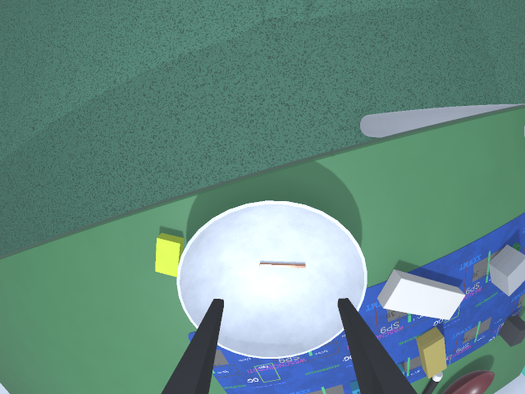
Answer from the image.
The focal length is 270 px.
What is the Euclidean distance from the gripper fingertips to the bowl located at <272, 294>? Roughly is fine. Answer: 15 cm.
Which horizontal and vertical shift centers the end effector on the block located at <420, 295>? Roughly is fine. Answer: Right 18 cm, down 9 cm.
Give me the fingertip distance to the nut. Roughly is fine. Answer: 41 cm.
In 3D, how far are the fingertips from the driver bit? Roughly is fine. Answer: 12 cm.
